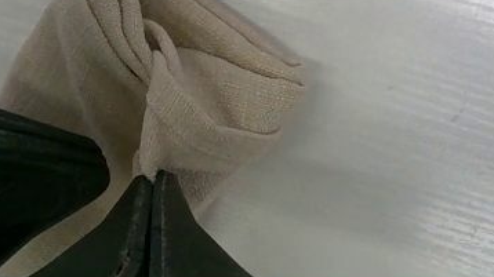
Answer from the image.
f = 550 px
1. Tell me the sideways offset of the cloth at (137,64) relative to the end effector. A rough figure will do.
From here, 5 millimeters to the left.
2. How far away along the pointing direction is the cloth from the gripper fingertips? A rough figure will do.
I'd say 30 millimeters.
